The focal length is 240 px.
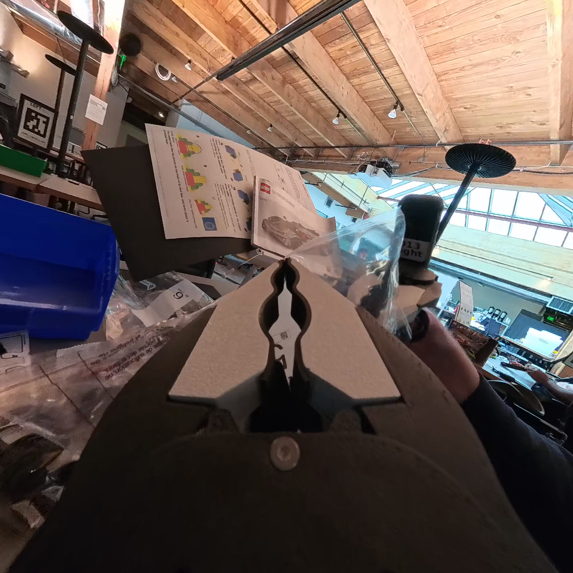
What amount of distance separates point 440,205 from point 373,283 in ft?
0.525

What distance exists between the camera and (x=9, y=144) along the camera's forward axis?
1.744 metres

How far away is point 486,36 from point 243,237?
3.667 meters

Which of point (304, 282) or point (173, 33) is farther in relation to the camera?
point (173, 33)

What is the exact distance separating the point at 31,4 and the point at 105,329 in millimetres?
7190

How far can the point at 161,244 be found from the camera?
16.52 inches

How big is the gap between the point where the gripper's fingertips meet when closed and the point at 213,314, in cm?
7.1

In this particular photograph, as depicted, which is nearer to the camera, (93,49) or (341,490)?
(341,490)

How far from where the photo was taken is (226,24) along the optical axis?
11.791ft

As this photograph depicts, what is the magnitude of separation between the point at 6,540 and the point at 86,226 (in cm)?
48.4

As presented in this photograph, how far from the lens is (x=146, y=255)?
0.404m

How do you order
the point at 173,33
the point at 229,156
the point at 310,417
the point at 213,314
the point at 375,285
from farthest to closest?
the point at 173,33 → the point at 229,156 → the point at 310,417 → the point at 375,285 → the point at 213,314

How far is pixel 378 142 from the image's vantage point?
179.68 inches

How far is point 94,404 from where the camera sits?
21.9 cm

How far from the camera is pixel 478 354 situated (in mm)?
1610

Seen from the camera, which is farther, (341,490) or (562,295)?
(562,295)

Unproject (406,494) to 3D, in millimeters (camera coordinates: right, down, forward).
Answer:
(22, 38, 44)

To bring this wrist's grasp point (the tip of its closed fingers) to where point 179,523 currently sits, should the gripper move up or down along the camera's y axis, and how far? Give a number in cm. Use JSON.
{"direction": "down", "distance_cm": 5.5}

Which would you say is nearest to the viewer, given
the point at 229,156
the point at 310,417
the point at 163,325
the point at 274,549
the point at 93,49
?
the point at 274,549

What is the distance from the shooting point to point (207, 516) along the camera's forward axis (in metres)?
0.041

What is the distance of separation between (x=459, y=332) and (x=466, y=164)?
1188 mm

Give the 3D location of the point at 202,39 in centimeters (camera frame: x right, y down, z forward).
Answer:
(-147.8, -435.1, 423.1)

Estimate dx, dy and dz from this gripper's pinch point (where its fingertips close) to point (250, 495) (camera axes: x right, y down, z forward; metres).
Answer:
(-0.007, 0.053, -0.108)

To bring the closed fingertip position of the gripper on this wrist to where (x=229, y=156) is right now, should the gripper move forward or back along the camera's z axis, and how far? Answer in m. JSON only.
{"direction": "forward", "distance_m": 0.419}

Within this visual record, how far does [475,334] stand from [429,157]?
421.0cm

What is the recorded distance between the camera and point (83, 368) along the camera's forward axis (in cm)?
25.5

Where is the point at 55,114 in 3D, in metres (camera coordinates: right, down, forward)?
(-1.699, -1.265, 1.765)
